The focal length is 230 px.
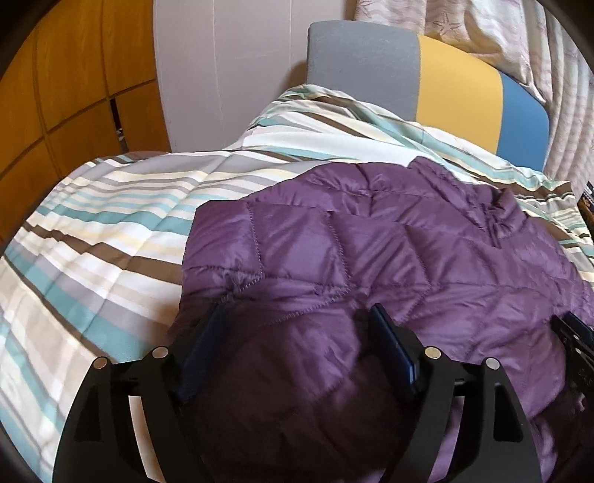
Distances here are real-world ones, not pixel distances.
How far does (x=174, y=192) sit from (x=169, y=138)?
4.538ft

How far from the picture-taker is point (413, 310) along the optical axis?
0.391 feet

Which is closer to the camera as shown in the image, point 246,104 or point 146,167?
point 146,167

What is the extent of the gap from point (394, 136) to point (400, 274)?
1.655 ft

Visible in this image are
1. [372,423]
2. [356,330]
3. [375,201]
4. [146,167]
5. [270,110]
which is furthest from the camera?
[270,110]

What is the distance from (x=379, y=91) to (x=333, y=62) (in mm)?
181

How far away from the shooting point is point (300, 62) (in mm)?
797

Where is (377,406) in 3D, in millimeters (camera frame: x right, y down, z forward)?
(37, 72, 82)

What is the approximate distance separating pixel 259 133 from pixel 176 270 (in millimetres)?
315

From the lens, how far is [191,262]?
0.129 metres

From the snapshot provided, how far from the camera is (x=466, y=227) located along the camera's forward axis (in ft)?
0.575

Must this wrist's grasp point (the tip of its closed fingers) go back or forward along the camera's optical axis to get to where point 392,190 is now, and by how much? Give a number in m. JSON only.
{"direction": "forward", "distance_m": 0.056}

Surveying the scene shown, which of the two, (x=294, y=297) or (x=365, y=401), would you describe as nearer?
(x=365, y=401)

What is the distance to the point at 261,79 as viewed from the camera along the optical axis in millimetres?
890

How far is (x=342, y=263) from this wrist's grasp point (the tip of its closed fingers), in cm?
3.8

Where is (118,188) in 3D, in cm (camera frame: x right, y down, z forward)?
(-25.5, -8.6, 24.8)

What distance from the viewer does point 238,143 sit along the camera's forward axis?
0.366 m

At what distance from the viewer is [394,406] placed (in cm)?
8.1

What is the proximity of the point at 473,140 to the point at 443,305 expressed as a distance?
839mm

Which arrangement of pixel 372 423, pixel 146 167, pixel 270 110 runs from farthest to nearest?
pixel 270 110 > pixel 146 167 > pixel 372 423

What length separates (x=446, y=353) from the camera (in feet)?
0.339

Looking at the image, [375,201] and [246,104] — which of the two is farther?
[246,104]

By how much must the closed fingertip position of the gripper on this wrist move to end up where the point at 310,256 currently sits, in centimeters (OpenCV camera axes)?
(0.8, -3.0, 0.7)

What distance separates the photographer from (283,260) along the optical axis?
135mm

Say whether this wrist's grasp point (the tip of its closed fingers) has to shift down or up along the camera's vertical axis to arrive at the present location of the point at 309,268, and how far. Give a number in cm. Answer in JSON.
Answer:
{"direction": "up", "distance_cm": 2.4}

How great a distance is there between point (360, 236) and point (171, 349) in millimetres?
124

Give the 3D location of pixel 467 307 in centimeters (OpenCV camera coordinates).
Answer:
(11.5, 4.0, 11.9)
